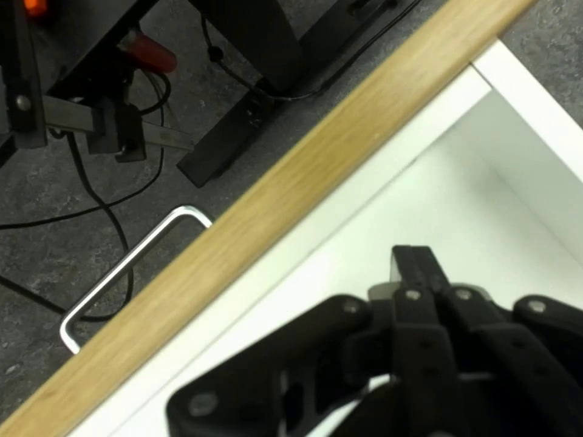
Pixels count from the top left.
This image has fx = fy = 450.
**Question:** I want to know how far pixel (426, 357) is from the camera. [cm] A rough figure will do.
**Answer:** 9

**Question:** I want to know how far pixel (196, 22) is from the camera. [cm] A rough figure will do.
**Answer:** 102

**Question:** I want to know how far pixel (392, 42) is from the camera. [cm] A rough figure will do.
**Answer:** 96

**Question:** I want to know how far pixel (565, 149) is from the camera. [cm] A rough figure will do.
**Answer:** 16

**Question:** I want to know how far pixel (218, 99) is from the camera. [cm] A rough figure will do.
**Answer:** 102

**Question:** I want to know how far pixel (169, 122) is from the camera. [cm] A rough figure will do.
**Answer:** 105

